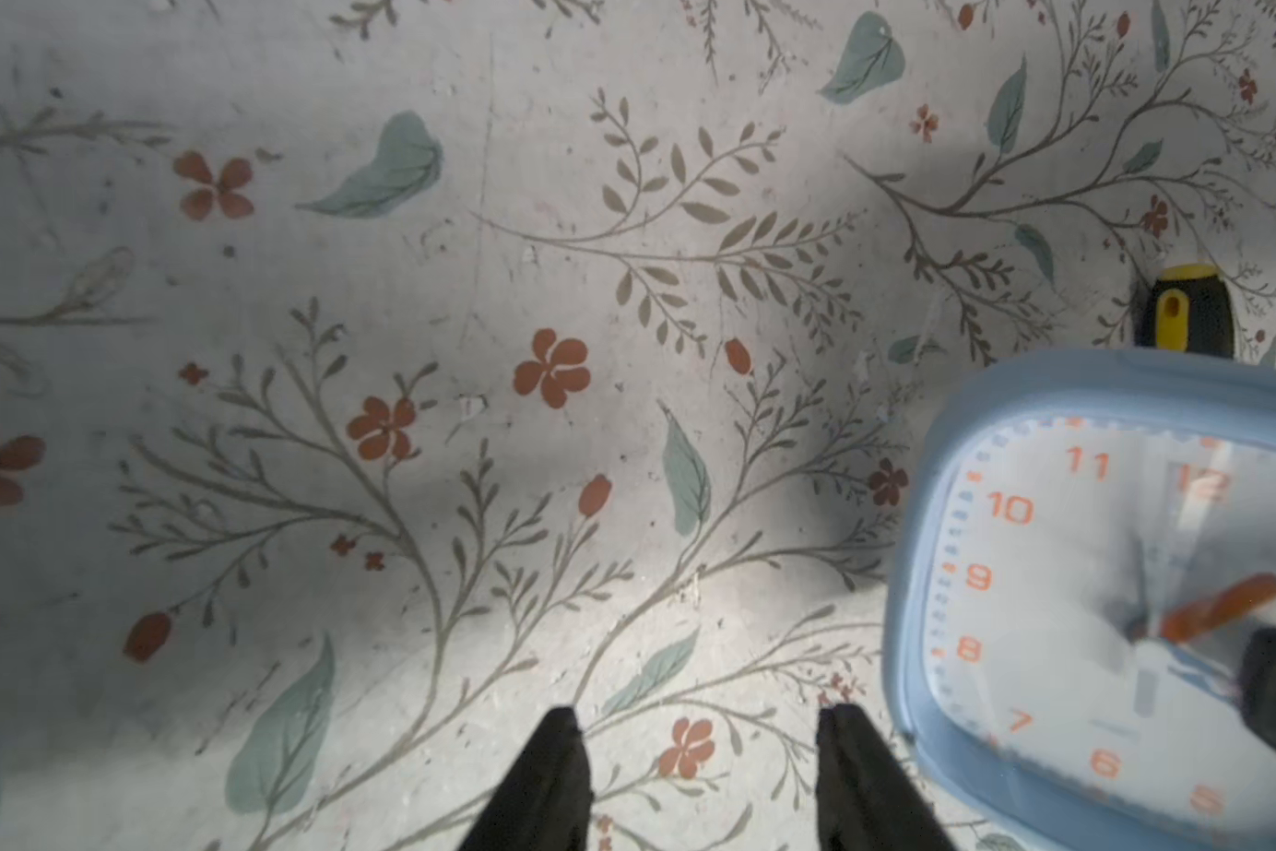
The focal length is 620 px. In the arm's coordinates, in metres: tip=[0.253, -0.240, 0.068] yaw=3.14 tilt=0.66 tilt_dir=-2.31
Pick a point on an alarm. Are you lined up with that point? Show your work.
Alarm: at (1160, 503)
Spot straight below the gripper: (588, 623)
Error right in the image ≈ 0.072 m
Error up in the image ≈ 0.032 m
Image right, in the arm's axes = (cos(yaw), sin(yaw)) = (cos(3.14), sin(3.14)) = (-1.000, 0.002)
Image up, in the arm's axes = (-sin(yaw), cos(yaw)) = (-0.002, -1.000)
Move = error right × image right + error up × image up = 0.072 × (-1.000, 0.002) + 0.032 × (-0.002, -1.000) = (-0.072, -0.032) m
New position = tip + move = (0.253, -0.240) + (-0.072, -0.032) = (0.181, -0.272) m
Distance to move = √((-0.072)² + (-0.032)²) = 0.079 m
Lined up (within 0.02 m)? 0.079 ≥ 0.02, so no
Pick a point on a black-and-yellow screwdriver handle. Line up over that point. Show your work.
Black-and-yellow screwdriver handle: at (1185, 323)
Spot straight below the gripper: (588, 623)
Error right in the image ≈ 0.210 m
Error up in the image ≈ 0.070 m
Image right, in the arm's axes = (cos(yaw), sin(yaw)) = (cos(3.14), sin(3.14)) = (-1.000, 0.002)
Image up, in the arm's axes = (-sin(yaw), cos(yaw)) = (-0.002, -1.000)
Move = error right × image right + error up × image up = 0.210 × (-1.000, 0.002) + 0.070 × (-0.002, -1.000) = (-0.210, -0.070) m
New position = tip + move = (0.253, -0.240) + (-0.210, -0.070) = (0.043, -0.310) m
Distance to move = √((-0.210)² + (-0.070)²) = 0.221 m
Already lined up (within 0.02 m)? 0.221 ≥ 0.02, so no
